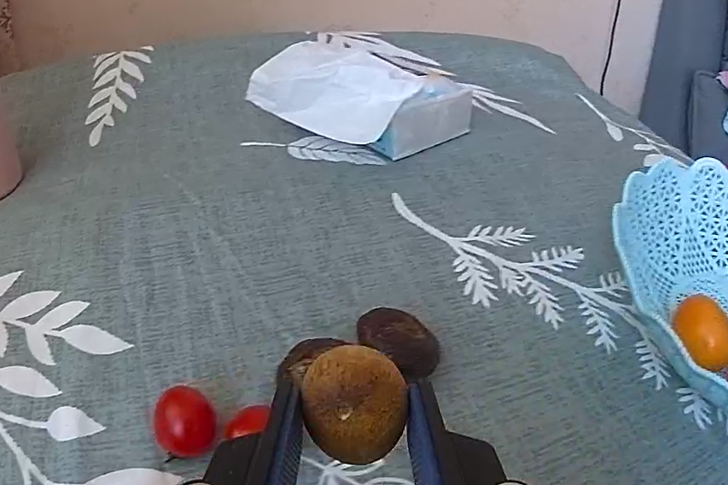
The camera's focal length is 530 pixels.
From one position equally far from both, which of the brown round fruit seen at 352,386 or the tissue box seen at 433,116 would still fit entirely in the frame at a tighter zoom?
The brown round fruit
Claim one: the tissue box seen at 433,116 is longer than the brown round fruit seen at 352,386. Claim two: the tissue box seen at 433,116 is shorter than the brown round fruit seen at 352,386. Which one can be accepted, claim two or claim one?
Claim one
Which way does the light blue lattice basket seen at 707,228 travel if it's shoved outward, away from the photo's middle, left or right?
Right
